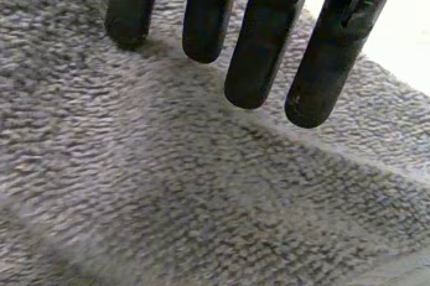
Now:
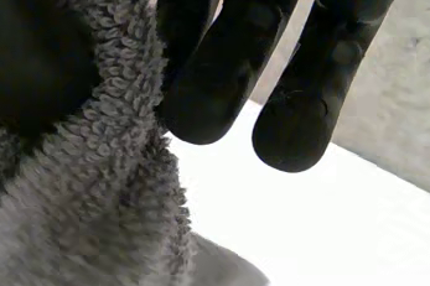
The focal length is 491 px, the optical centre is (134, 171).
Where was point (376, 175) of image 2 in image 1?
out of view
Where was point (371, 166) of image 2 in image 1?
out of view
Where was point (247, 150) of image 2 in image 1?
out of view
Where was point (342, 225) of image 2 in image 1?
out of view
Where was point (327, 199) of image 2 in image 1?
out of view
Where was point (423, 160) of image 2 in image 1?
out of view
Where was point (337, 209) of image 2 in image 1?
out of view
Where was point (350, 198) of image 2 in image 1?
out of view
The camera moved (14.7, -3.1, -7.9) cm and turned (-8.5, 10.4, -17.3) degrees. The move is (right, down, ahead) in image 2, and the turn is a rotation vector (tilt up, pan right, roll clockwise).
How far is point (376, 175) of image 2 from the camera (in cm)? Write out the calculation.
In image 1: out of view, so can't triangulate
Depth by eye ≈ 58.3 cm
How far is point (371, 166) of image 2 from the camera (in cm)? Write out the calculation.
In image 1: out of view, so can't triangulate
Depth by eye ≈ 60.1 cm
